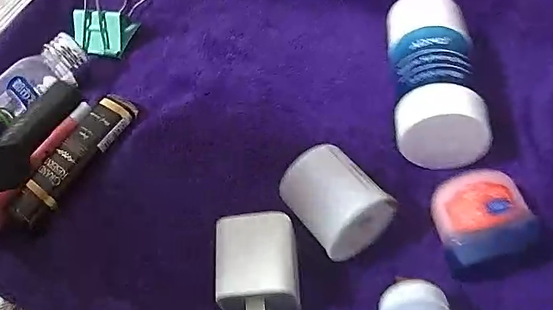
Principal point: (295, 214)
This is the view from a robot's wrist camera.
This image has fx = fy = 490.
1. What are the camera-frame x, y, z coordinates of the white cylinder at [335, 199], in cm? The axes are x forward, y right, z down.
(16.2, 0.9, -0.7)
2. Using the camera axes x forward, y right, z down, what are the x, y, z coordinates of the white charger plug in cm?
(15.4, -1.6, 1.3)
